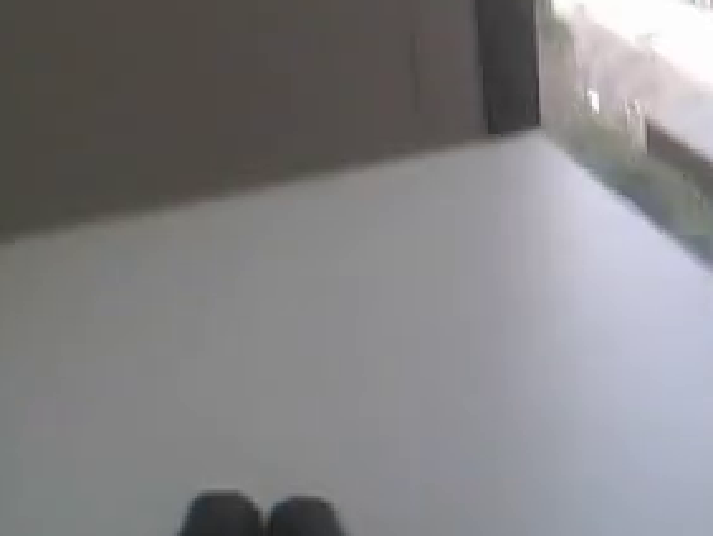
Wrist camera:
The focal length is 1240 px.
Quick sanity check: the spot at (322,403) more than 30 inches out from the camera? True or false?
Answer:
False.
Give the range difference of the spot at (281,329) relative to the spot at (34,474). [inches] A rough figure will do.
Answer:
3 inches.
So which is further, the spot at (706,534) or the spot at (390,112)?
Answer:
The spot at (390,112).
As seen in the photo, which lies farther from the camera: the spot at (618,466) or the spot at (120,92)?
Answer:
The spot at (120,92).
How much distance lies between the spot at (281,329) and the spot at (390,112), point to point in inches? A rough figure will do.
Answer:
25 inches.
